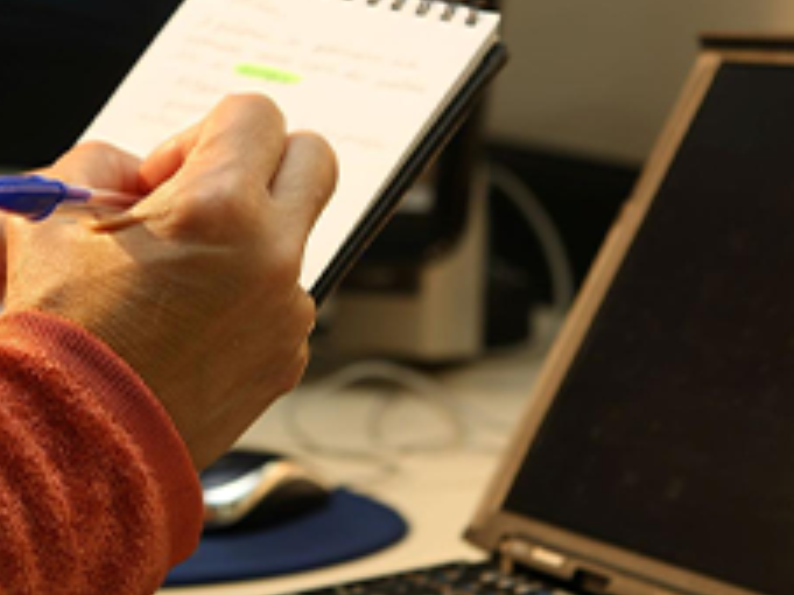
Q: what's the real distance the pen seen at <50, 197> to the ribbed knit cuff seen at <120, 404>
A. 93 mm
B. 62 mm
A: A
